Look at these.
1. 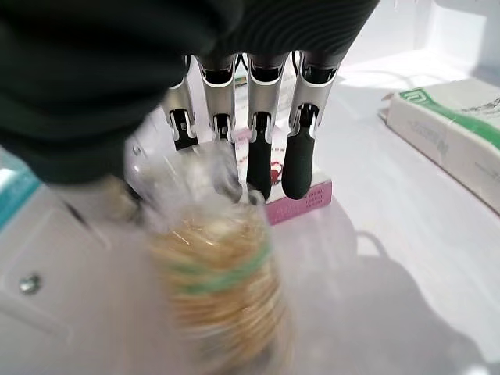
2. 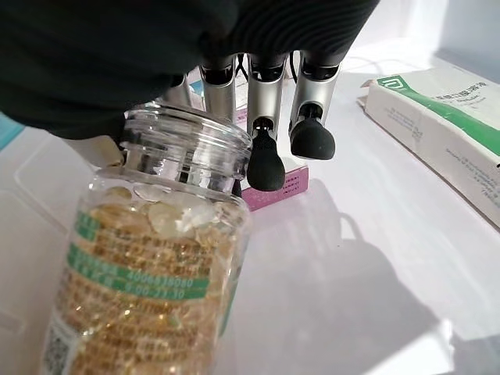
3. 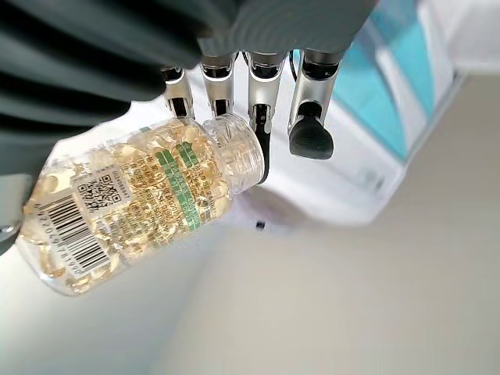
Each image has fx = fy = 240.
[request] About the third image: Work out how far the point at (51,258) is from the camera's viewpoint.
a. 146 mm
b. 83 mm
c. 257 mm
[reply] b
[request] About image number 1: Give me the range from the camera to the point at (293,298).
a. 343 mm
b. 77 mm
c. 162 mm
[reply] c
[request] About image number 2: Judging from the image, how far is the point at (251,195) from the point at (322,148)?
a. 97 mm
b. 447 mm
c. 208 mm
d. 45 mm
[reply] a
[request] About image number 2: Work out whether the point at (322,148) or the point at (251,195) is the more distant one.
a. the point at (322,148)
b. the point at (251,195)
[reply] b
